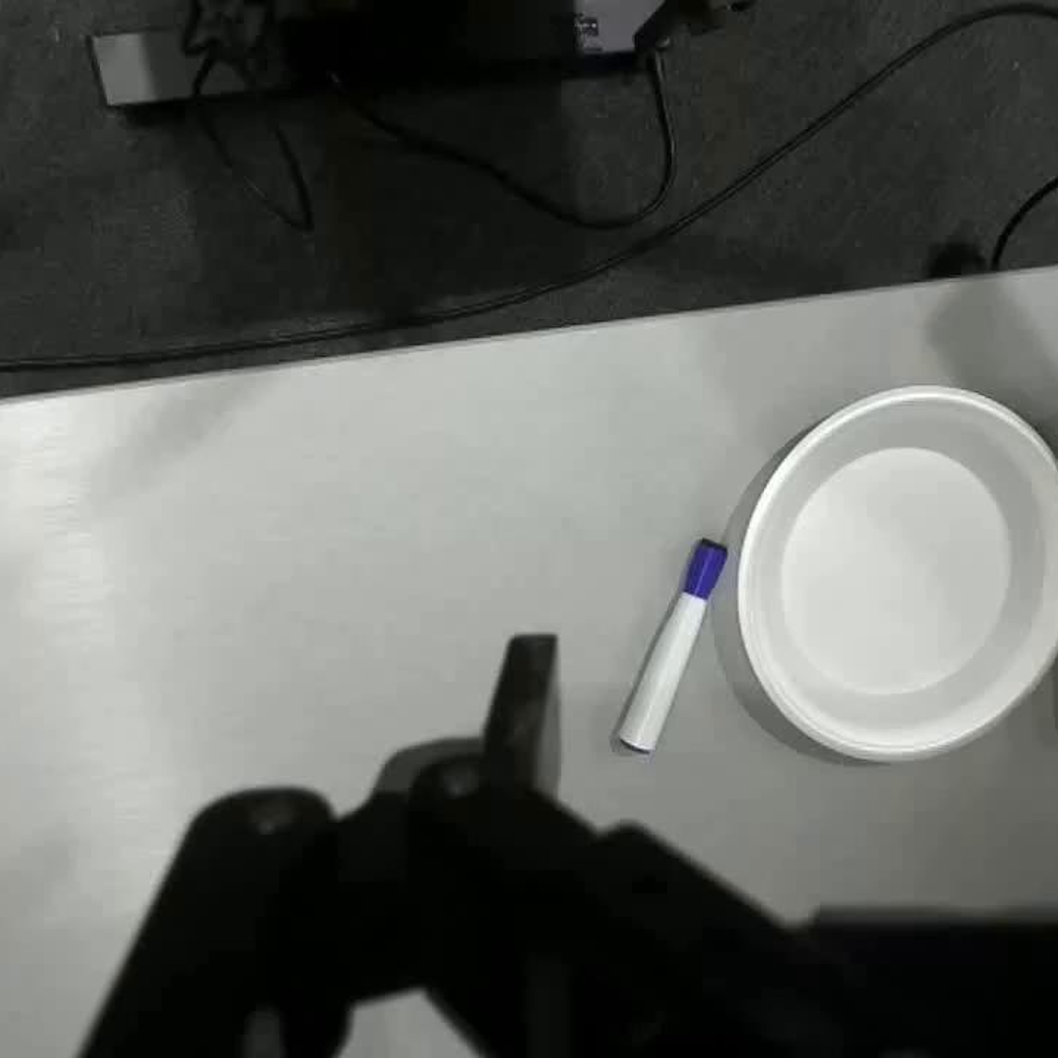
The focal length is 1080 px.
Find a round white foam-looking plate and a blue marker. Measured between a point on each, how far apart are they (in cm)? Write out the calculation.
Round white foam-looking plate: pixel (908, 570), depth ≈ 66.5 cm
Blue marker: pixel (654, 692), depth ≈ 63.0 cm
Difference across the image ≈ 17.2 cm
Depth difference = 66.5 - 63.0 = 3.5 cm
Straight-line distance = √(difference across the image² + depth difference²) = √(17.2² + 3.5²) = 17.6 cm
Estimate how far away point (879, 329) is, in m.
0.629
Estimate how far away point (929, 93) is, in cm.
138.3
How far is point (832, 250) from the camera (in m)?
1.384
